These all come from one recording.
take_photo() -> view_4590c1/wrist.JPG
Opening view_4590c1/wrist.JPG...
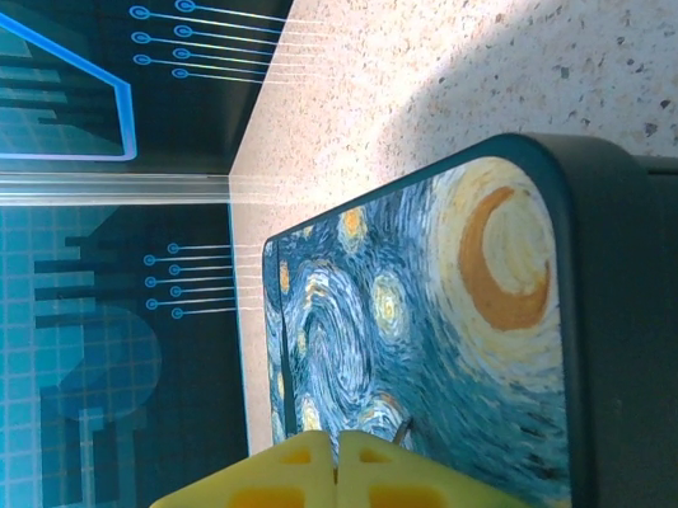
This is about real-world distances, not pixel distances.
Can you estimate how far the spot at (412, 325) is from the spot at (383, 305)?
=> 1.3cm
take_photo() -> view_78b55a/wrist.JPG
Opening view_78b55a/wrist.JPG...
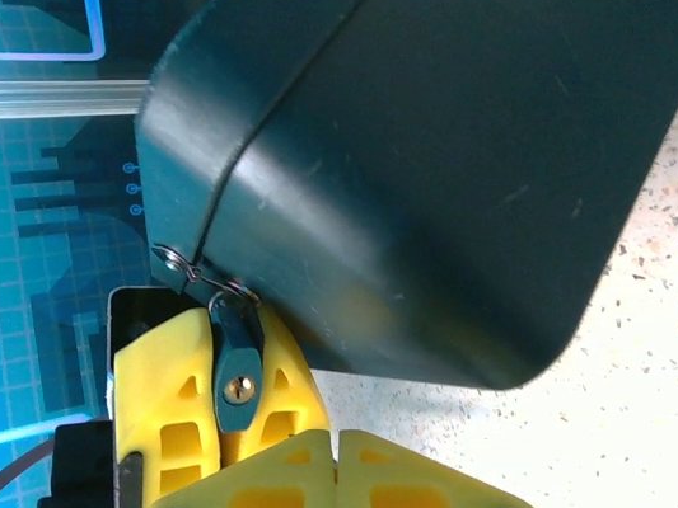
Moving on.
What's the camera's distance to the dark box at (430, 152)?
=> 7.6cm
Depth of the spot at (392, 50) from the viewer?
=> 7.6cm
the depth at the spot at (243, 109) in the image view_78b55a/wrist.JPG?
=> 6.9cm
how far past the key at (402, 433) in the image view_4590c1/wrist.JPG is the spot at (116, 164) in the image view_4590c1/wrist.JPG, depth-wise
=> 65.7cm
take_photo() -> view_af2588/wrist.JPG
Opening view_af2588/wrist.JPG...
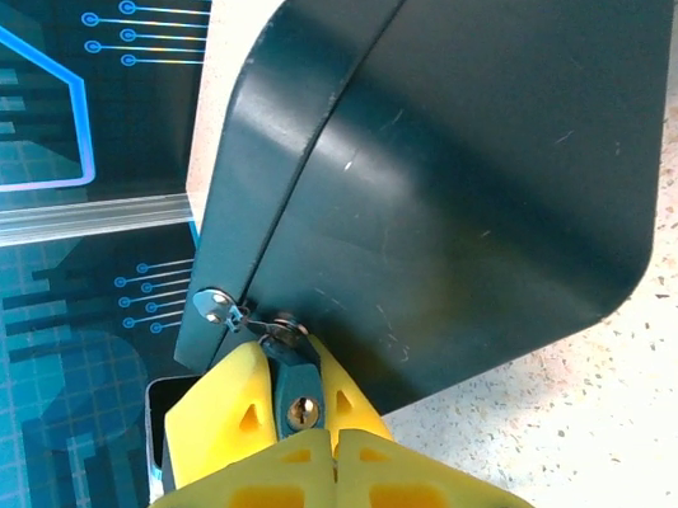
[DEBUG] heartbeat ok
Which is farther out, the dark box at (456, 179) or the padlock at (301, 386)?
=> The padlock
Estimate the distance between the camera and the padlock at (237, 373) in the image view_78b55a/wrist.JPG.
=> 12.2cm
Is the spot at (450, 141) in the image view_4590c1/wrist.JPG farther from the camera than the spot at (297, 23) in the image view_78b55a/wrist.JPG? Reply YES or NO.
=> YES
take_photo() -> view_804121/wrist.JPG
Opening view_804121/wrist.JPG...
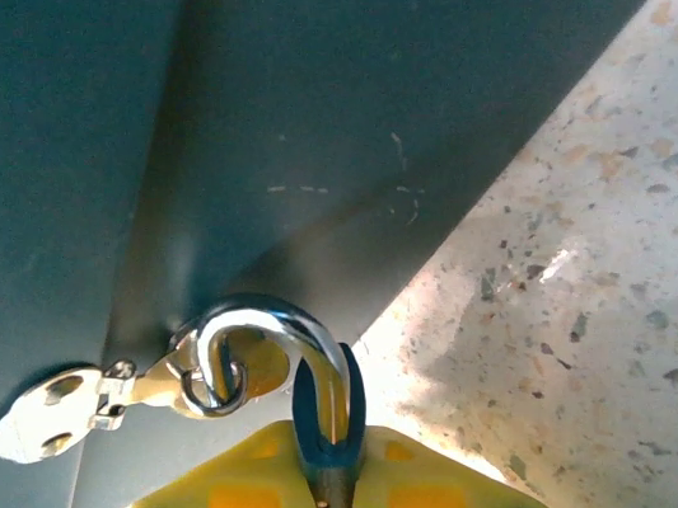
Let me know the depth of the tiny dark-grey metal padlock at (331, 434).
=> 7.4cm
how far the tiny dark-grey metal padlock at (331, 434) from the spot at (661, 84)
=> 6.6cm
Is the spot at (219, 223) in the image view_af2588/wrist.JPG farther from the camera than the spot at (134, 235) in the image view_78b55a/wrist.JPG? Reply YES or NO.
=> NO
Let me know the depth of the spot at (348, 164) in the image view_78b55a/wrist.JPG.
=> 7.2cm
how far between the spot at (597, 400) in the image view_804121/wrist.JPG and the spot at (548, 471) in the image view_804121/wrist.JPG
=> 1.7cm
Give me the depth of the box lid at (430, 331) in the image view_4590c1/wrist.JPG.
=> 9.3cm
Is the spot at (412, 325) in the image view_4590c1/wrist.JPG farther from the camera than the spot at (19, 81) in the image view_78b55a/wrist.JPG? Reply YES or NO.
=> NO
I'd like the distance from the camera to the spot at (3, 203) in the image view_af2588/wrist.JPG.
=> 75.5cm
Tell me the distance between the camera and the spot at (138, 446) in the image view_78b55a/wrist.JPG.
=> 11.9cm
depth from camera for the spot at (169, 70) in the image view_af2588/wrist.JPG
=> 64.5cm
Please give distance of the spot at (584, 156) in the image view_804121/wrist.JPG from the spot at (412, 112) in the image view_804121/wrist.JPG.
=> 2.8cm
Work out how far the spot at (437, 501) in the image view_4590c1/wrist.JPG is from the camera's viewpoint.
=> 6.9cm
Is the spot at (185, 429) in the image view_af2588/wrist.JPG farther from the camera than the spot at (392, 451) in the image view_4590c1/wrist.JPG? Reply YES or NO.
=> YES
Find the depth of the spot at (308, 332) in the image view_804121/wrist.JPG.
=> 7.0cm
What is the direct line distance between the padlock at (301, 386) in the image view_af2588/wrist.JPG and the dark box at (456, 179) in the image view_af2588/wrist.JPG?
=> 6.4cm
